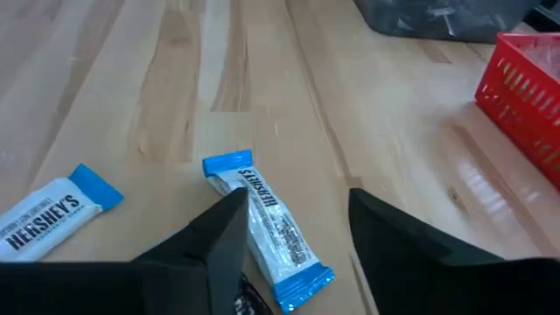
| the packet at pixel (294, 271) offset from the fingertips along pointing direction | 11 millimeters |
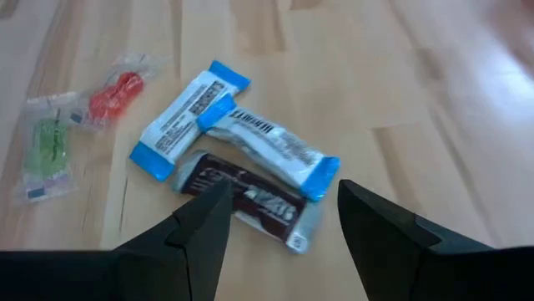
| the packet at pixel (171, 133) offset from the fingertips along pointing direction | 74 millimeters |
